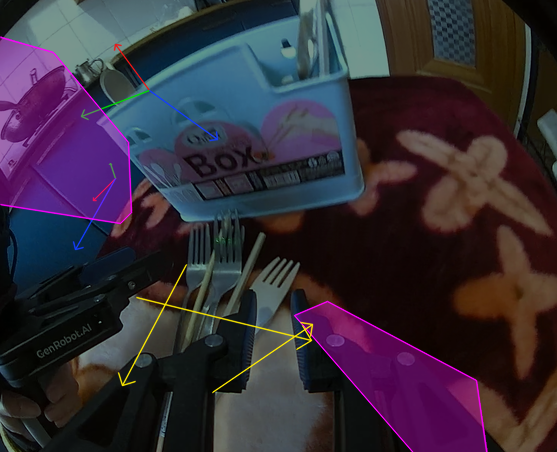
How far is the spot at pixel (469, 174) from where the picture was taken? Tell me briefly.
About 15.9 cm.
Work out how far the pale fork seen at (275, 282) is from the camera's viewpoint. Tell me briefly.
15.2 cm from the camera.
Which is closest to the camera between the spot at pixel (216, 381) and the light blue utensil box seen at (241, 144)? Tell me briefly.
Closer: the spot at pixel (216, 381)
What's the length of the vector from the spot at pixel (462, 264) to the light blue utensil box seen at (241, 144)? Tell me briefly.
16.8 cm or so.
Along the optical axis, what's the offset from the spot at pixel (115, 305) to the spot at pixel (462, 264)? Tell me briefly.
by 2.1 cm
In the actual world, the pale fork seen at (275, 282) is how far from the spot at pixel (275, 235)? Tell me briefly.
4.3 cm
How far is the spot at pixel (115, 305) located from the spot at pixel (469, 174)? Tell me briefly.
28.4 cm or so.
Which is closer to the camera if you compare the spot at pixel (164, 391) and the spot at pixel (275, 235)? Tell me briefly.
Going with the spot at pixel (164, 391).
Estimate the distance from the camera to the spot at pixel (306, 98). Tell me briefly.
Somewhere near 12.3 cm.
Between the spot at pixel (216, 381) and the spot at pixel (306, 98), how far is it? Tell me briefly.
Looks like 14.4 cm.
